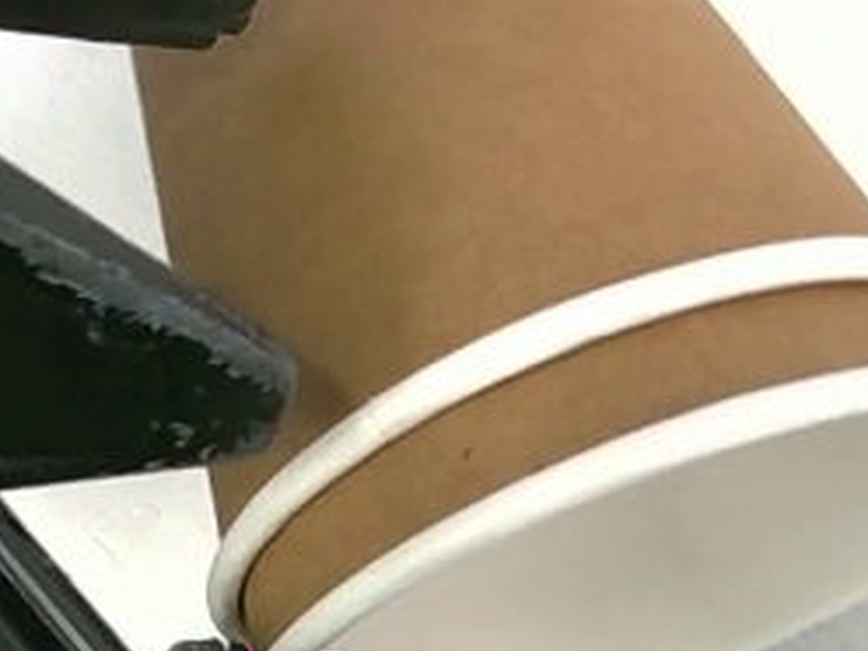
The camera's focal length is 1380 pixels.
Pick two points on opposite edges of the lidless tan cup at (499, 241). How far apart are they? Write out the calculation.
Real size ≈ 7.0 cm
Endpoints: (214, 485), (736, 39)
Size in pixels = sqrt((736 - 214)^2 + (485 - 39)^2) = 687 px
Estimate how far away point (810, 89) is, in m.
0.236
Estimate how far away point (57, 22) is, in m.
0.138
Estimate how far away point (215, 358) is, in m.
0.101
